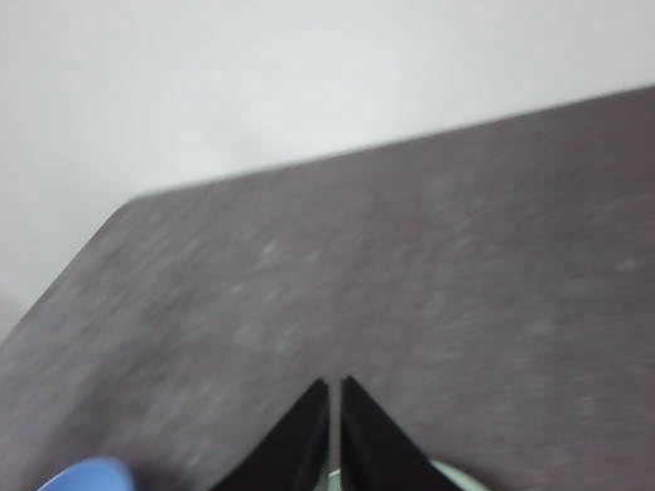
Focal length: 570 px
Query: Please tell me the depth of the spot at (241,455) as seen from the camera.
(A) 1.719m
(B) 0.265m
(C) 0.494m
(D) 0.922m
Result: C
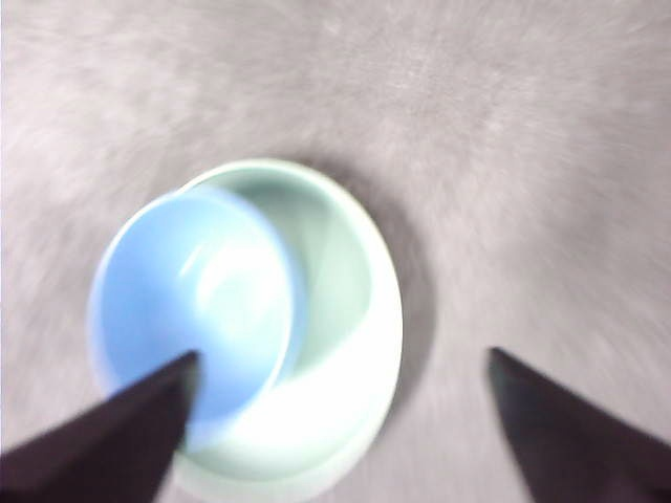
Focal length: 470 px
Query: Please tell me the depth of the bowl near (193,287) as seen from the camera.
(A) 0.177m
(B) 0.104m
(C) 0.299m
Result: C
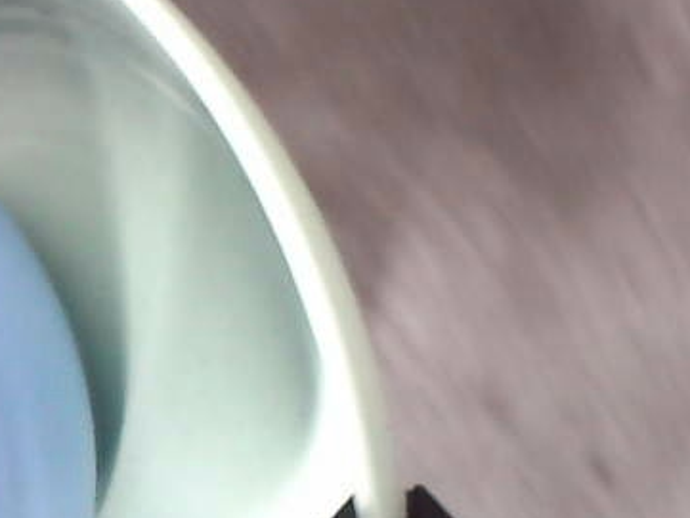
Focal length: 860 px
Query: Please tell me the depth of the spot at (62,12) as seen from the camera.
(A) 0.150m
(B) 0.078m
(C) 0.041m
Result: A
